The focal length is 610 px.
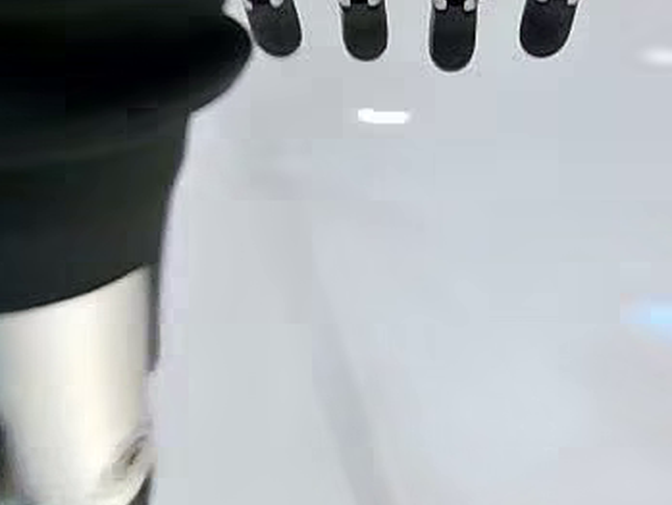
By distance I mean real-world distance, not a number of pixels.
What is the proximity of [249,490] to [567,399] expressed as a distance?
0.301 m

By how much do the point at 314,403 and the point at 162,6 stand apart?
54.2cm

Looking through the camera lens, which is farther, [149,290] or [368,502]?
[368,502]

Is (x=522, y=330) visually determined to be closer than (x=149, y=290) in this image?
No

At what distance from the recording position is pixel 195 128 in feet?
2.124

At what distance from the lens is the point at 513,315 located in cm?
60.5

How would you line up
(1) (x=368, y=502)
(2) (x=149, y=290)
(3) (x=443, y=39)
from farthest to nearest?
(1) (x=368, y=502) > (3) (x=443, y=39) > (2) (x=149, y=290)

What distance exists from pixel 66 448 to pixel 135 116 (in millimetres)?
79

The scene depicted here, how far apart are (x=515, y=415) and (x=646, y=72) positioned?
1.305 ft

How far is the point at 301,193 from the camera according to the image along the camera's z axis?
0.637 m

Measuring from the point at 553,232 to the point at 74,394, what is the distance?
585 millimetres

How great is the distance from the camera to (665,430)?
57.3 cm

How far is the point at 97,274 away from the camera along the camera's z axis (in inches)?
3.15

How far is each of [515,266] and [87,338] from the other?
56.9cm

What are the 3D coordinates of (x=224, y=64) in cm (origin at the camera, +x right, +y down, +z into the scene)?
(-1.3, -2.2, 7.1)

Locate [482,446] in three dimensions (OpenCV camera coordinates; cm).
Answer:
(13.7, 18.0, 57.5)

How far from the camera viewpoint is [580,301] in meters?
0.606

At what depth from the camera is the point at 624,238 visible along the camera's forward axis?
24.43 inches

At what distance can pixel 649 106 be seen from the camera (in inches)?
24.58

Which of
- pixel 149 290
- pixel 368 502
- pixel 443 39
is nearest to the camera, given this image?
pixel 149 290

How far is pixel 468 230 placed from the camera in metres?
0.630

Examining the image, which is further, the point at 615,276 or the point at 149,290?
the point at 615,276

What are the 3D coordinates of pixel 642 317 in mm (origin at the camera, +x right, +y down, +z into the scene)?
(312, 66, 600)
